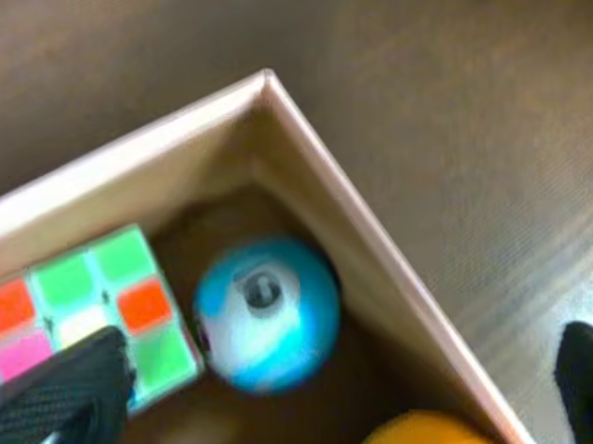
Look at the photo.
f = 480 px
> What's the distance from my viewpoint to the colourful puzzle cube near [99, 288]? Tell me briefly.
That's 6.3 inches.
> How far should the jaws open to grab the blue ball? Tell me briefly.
I'd put it at 2.0 inches.
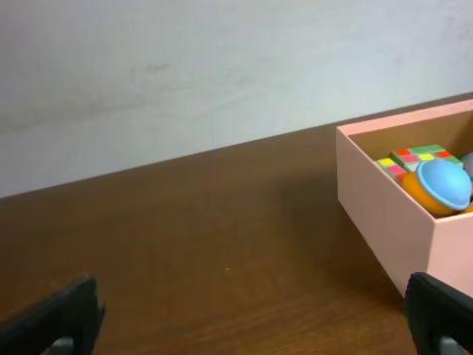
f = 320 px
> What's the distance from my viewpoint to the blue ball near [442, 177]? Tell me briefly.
That's 11.2 inches.
